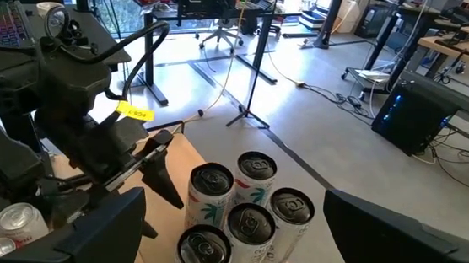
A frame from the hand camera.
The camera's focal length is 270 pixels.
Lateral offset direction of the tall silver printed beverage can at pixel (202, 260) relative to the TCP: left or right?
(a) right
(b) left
(b)
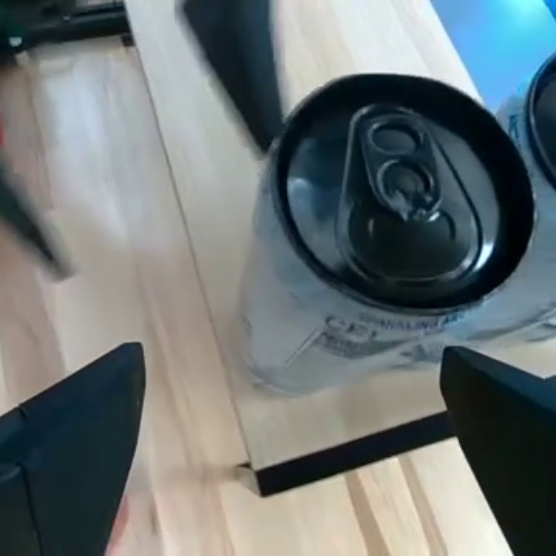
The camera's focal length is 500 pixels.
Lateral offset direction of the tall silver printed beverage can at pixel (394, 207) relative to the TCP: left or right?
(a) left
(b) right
(b)
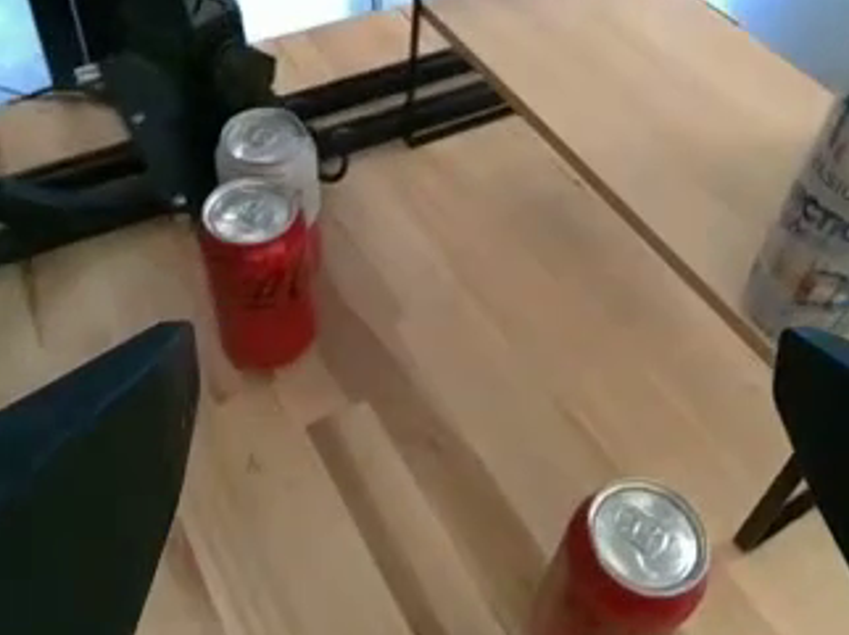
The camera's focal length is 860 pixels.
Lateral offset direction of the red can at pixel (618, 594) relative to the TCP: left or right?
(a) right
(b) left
(a)
